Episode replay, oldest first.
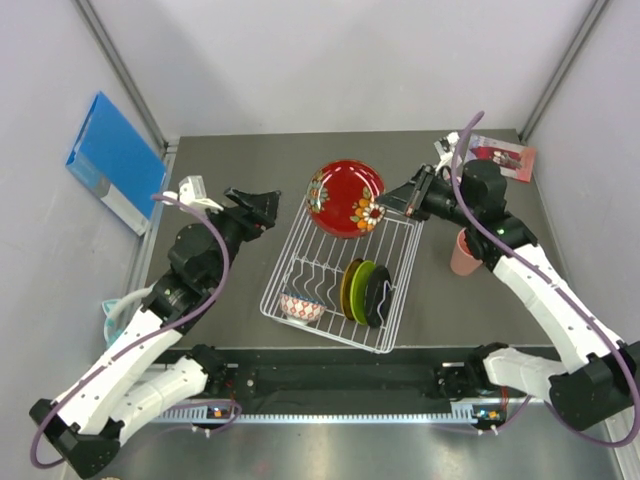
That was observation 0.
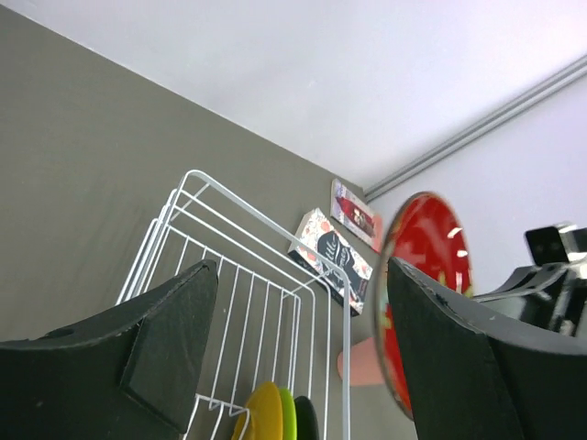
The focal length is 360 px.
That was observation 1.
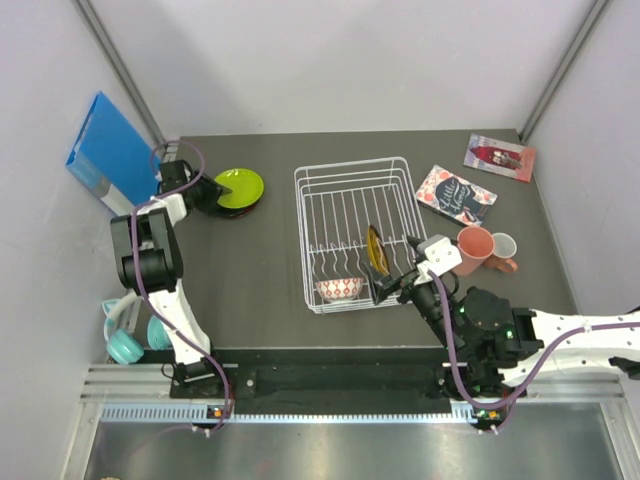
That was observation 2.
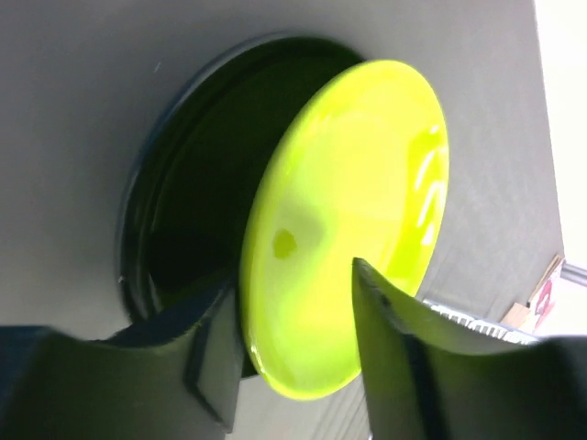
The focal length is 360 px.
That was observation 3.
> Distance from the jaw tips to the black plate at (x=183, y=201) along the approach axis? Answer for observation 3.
0.5in
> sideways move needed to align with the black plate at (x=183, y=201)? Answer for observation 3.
1.8in to the left
